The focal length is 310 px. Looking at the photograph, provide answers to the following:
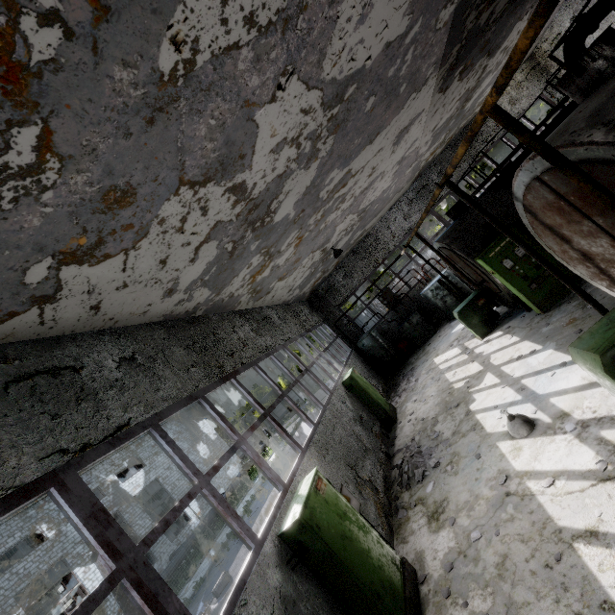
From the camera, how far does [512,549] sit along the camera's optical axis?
4.43 metres

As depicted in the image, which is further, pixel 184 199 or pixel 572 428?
pixel 572 428

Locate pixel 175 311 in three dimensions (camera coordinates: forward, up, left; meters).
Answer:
(6.98, -0.10, 3.00)

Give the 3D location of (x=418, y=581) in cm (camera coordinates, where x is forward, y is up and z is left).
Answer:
(526, -469, -190)

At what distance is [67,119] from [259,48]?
2.28 m

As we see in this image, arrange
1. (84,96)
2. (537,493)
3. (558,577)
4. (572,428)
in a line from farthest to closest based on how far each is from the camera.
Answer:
(572,428) → (537,493) → (558,577) → (84,96)

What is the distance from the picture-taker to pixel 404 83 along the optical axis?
7250mm

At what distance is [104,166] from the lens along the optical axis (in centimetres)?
324

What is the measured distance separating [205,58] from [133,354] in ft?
14.9

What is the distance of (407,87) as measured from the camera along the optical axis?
762cm

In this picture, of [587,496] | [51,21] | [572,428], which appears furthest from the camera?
[572,428]

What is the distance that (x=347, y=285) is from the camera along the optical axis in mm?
19406

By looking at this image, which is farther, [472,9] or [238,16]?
[472,9]

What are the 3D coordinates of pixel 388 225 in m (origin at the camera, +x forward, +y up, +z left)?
(18.62, 4.98, -4.92)

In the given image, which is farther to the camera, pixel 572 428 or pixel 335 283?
pixel 335 283

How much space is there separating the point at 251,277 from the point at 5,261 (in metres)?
6.08

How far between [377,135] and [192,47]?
6526mm

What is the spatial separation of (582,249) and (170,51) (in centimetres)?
625

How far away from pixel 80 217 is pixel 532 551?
23.4 feet

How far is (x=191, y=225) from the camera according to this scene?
5105mm

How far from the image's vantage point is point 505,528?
15.6 feet

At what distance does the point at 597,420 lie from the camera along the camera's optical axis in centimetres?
496

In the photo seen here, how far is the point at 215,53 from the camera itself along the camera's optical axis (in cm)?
326
